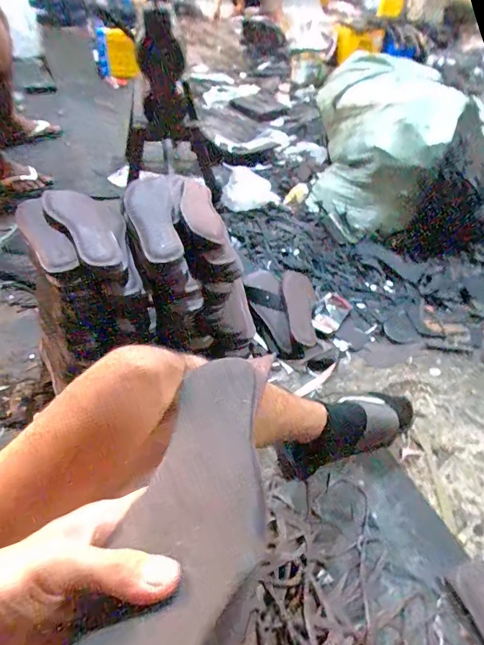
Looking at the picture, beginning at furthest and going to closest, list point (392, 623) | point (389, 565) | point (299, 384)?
1. point (299, 384)
2. point (389, 565)
3. point (392, 623)

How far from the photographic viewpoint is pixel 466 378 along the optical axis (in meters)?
0.799

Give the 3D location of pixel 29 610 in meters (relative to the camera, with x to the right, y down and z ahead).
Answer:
(-0.099, 0.135, 0.177)

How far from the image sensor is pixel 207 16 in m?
2.100

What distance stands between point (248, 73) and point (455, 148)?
65.43 inches

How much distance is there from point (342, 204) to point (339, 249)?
0.592 ft

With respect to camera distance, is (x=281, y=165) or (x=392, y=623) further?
(x=281, y=165)

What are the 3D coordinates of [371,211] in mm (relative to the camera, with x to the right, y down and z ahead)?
(381, -325, 1108)

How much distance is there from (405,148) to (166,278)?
77.5cm

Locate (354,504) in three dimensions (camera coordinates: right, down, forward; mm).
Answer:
(182, 296, 615)

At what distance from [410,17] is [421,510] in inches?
98.64

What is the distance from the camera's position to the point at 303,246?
41.44 inches

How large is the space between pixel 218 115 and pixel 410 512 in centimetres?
162.6

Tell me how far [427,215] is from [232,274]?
68.2 cm

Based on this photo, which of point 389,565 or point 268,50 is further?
point 268,50

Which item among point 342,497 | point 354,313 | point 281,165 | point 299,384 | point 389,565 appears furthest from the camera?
point 281,165

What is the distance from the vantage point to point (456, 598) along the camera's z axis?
0.530 meters

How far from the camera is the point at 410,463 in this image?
67.7 centimetres

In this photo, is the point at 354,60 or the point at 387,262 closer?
the point at 387,262

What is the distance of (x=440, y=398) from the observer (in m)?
0.765

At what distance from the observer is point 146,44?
2.797ft

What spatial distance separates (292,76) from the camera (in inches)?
73.90

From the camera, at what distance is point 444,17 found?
6.309 feet
